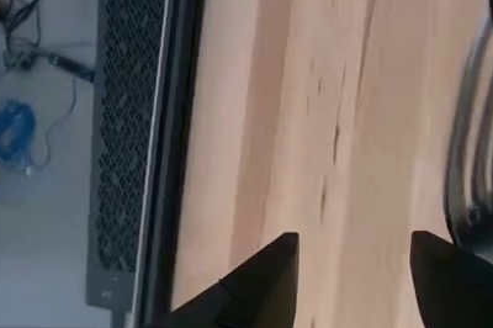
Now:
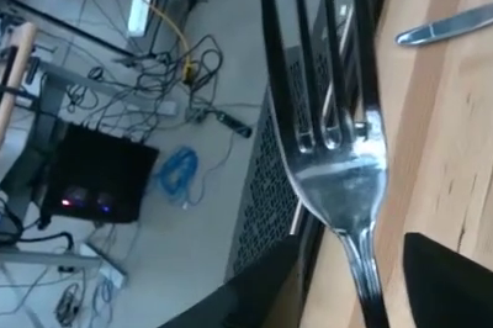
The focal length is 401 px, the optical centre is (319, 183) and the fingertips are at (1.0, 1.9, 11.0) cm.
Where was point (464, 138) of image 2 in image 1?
[328, 31]
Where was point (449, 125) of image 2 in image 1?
[311, 18]
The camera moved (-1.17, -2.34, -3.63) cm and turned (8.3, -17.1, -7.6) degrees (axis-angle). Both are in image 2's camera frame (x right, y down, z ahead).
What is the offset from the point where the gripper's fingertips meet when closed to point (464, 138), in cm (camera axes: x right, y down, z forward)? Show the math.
In image 1: (328, 31)
Lens distortion: small
With the camera's turn undone = (328, 31) rotated by (-8.3, 17.1, 7.6) degrees = (466, 98)
Parallax in y = 98 - 138 = -40 px
Pixels from centre = 98 - 183 = -85 px
Depth = (focal length * move down - pixels from centre * move ahead) / parallax = (401 * (-2.34) - (-85) * (-3.63)) / (-40) = (-938.34 - 308.55) / (-40) = -1246.89 / (-40) = 31.2 cm
Right of the camera = (x - centre x) * depth / focal length = (464 - 319) * 31.2 / 401 = 11.3 cm
Down from the camera = (y - centre y) * depth / focal length = (138 - 183) * 31.2 / 401 = -3.5 cm
Offset = (right, down, depth) - fingertips = (11.3, -3.5, 31.2) - (1.0, 1.9, 11.0) = (10.3, -5.4, 20.2) cm
Is that point where the fingertips would close? no
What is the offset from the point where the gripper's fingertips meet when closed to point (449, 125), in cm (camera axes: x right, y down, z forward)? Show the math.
In image 1: (311, 18)
Lens distortion: small
With the camera's turn undone = (311, 18) rotated by (-8.3, 17.1, 7.6) degrees = (449, 85)
Parallax in y = 85 - 125 = -40 px
Pixels from centre = 85 - 183 = -98 px
Depth = (focal length * move down - pixels from centre * move ahead) / parallax = (401 * (-2.34) - (-98) * (-3.63)) / (-40) = (-938.34 - 355.74) / (-40) = -1294.08 / (-40) = 32.4 cm
Right of the camera = (x - centre x) * depth / focal length = (449 - 319) * 32.4 / 401 = 10.5 cm
Down from the camera = (y - centre y) * depth / focal length = (125 - 183) * 32.4 / 401 = -4.7 cm
Offset = (right, down, depth) - fingertips = (10.5, -4.7, 32.4) - (1.0, 1.9, 11.0) = (9.5, -6.6, 21.4) cm
Is that point where the fingertips would close? no
